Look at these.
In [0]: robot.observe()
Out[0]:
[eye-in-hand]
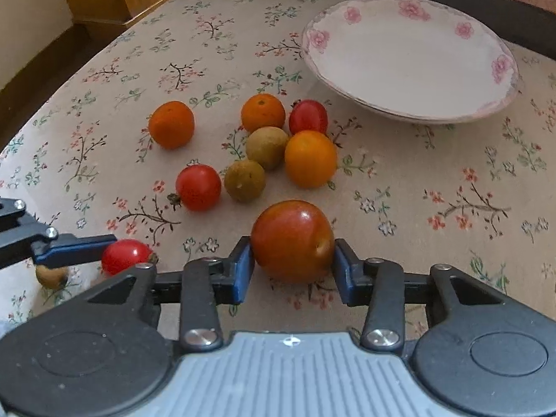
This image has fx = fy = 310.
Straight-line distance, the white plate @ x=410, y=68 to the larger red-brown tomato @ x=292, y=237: 19.2 centimeters.
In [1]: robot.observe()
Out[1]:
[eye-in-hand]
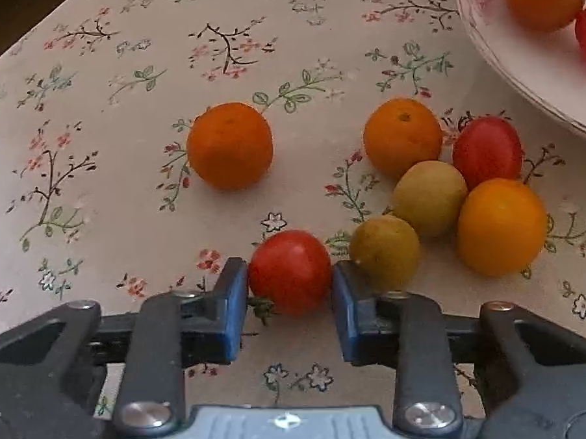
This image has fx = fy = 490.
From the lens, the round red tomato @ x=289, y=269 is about 13.1 centimeters away.
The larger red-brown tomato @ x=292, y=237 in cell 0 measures 3.5 centimeters across.
